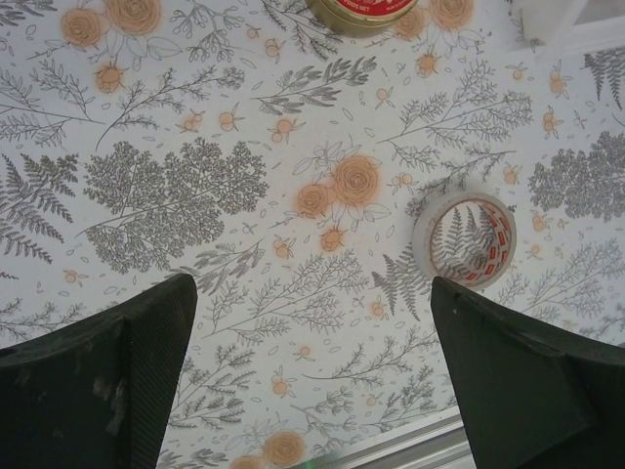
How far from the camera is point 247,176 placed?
325mm

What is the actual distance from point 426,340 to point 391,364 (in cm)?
4.3

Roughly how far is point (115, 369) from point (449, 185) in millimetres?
332

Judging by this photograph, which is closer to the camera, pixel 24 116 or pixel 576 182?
pixel 24 116

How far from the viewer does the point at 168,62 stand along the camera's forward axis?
300 mm

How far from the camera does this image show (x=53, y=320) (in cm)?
31.8

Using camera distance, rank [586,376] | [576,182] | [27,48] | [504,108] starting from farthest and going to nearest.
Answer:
[576,182] > [504,108] > [27,48] > [586,376]

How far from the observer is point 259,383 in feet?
1.173

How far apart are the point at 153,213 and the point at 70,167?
72 millimetres

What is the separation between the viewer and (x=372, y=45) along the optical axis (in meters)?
0.325

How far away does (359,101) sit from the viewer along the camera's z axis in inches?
13.02

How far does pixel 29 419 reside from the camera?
61 mm

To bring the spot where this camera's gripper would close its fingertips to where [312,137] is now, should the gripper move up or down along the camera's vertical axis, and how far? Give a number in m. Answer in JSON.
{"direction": "up", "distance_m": 0.103}

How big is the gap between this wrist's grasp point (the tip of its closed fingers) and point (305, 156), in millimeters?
201

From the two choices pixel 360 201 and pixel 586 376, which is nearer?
pixel 586 376

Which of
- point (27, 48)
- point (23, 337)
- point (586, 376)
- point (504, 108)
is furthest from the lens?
point (504, 108)

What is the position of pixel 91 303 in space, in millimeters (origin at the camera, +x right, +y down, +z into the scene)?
(-184, 57, 321)

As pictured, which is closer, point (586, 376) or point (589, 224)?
point (586, 376)

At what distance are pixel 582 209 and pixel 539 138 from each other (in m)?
0.090

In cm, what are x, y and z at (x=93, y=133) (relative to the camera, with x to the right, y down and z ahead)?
(-17.0, -8.0, 29.9)

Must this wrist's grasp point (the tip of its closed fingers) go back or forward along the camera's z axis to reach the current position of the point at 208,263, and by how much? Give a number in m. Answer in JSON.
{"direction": "forward", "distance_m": 0.182}

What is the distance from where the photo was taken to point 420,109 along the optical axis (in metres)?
0.341

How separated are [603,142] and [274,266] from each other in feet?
1.138

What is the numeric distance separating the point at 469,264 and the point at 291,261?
17.5 centimetres

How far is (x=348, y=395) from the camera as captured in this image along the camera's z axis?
0.375 m

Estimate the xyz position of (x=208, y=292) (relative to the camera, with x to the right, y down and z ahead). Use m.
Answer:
(-0.088, 0.050, 0.336)

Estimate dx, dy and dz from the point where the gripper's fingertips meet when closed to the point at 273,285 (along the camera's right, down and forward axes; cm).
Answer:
(-3.2, 2.7, 19.5)
